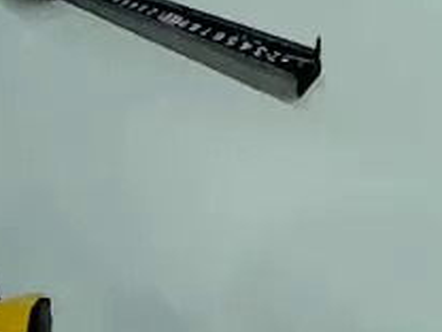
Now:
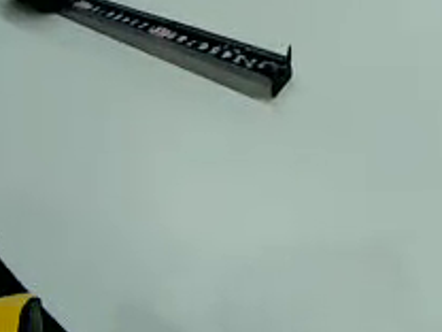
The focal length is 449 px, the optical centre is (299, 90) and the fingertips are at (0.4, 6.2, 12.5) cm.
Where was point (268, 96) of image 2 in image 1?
[293, 95]
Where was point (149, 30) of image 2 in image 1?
[160, 17]
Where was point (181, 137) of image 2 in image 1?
[193, 142]
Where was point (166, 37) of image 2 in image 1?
[178, 25]
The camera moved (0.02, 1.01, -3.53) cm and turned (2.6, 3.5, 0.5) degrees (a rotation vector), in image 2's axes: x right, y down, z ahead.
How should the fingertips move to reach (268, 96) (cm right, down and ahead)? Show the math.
Same point in image 1: (293, 95)
Lens distortion: small
Without the rotation = (293, 95) rotated by (-2.6, -3.5, -0.5) degrees = (266, 116)
Disparity in y = 116 − 96 = 20 px
Pixels from centre = 116 − 90 = 26 px
Depth = (focal length × move down − pixels from centre × move ahead) / disparity = (449 × 1.01 − 26 × (-3.53)) / 20 = (453.49 − (-91.78)) / 20 = 545.27 / 20 = 27.3 cm
Right of the camera = (x − centre x) × depth / focal length = (268 − 299) × 27.3 / 449 = -1.9 cm
Down from the camera = (y − centre y) × depth / focal length = (96 − 90) × 27.3 / 449 = 0.4 cm
Offset = (right, down, depth) − fingertips = (-1.9, 0.4, 27.3) − (0.4, 6.2, 12.5) = (-2.3, -5.8, 14.8) cm
If I closed now, would that point be between the fingertips? no
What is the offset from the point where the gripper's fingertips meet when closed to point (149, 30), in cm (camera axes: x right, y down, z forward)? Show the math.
Same point in image 1: (160, 17)
Lens distortion: small
Without the rotation = (160, 17) rotated by (-2.6, -3.5, -0.5) degrees = (130, 38)
Disparity in x = 130 − 149 = -19 px
Pixels from centre = 130 − 299 = -169 px
Depth = (focal length × move right − pixels from centre × move ahead) / disparity = (449 × 0.02 − (-169) × (-3.53)) / (-19) = (8.98 − 596.57) / (-19) = -587.59 / (-19) = 30.9 cm
Right of the camera ≈ -10.8 cm
Down from the camera ≈ -4.3 cm
Offset = (right, down, depth) − fingertips = (-10.8, -4.3, 30.9) − (0.4, 6.2, 12.5) = (-11.2, -10.5, 18.4) cm
If I closed now, would that point be between the fingertips? no
